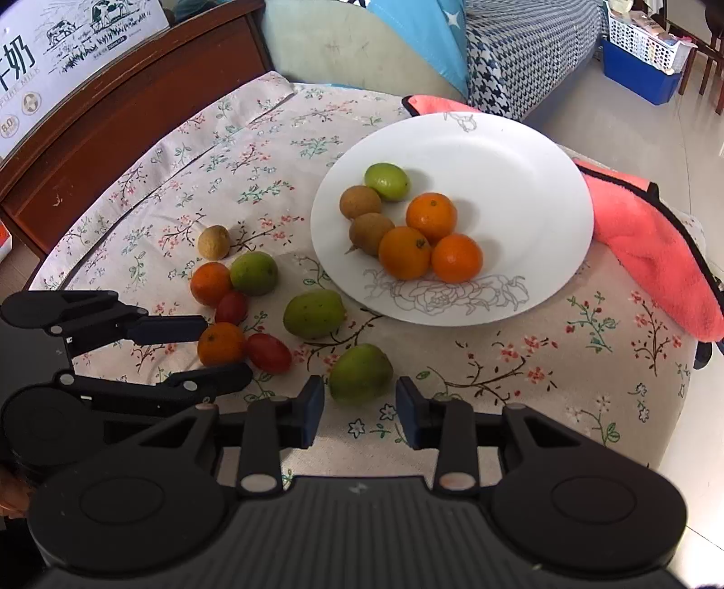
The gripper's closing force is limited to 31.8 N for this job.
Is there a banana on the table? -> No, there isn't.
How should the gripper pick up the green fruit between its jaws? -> Gently, with a light, even squeeze.
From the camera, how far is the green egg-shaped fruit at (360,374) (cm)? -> 16.2 cm
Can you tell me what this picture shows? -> A black gripper reaches toward a green fruit on a floral tablecloth, with other small fruits scattered nearby and a white plate holding more fruit.
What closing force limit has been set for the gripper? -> 31.8 N
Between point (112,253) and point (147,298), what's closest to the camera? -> Point (147,298)
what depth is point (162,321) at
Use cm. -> 18.0 cm
